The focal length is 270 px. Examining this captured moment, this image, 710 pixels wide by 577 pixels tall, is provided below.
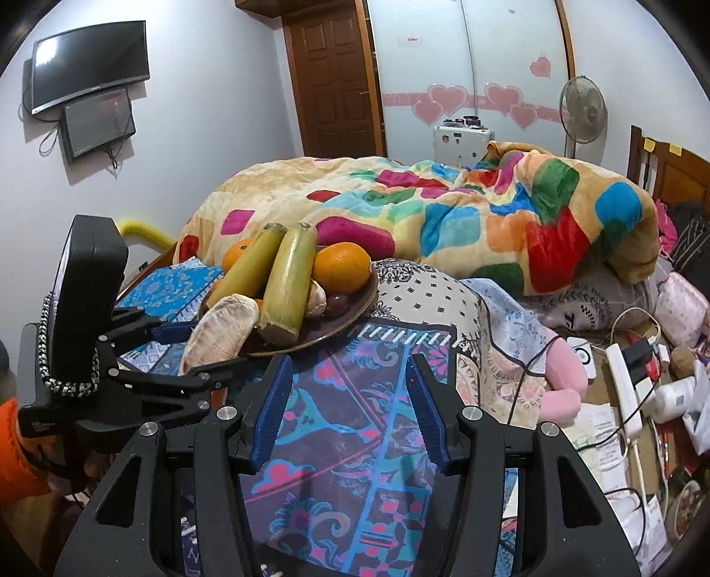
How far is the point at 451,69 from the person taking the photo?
132.0 cm

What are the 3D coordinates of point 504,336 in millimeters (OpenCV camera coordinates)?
(232, 62, 355)

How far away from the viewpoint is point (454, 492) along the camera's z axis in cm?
11.9

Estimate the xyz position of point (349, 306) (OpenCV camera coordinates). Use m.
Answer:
(0.003, 0.011, 0.256)

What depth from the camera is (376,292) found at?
0.915 ft

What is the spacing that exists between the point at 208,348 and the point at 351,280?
0.140 metres

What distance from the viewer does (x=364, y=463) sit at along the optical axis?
14.6 cm

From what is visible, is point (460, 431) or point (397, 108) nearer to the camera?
point (460, 431)

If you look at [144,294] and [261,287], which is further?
[144,294]

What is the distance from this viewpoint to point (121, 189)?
96.5 cm

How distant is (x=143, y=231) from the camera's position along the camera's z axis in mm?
1125

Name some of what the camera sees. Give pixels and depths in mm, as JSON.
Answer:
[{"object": "patterned cloth", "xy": [355, 444], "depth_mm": 158}, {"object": "plate", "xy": [355, 311], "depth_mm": 239}]

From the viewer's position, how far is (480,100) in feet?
4.565

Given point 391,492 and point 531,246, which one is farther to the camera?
point 531,246

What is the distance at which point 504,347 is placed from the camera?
34.5cm

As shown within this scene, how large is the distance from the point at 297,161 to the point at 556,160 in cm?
88.8

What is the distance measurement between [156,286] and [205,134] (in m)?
1.640

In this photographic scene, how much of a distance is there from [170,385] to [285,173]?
835 mm
